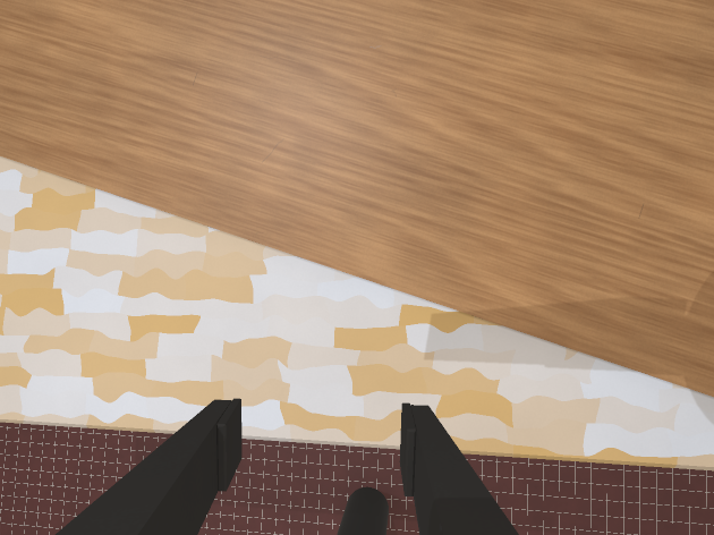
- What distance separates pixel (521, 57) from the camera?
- Maybe 21.7cm.
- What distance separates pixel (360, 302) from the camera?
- Maybe 21.9cm.
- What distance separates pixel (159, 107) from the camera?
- Maybe 23.4cm.
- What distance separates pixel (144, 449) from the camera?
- Maybe 111.0cm.
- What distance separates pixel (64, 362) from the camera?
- Maybe 23.3cm.
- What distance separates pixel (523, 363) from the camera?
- Maybe 21.0cm.
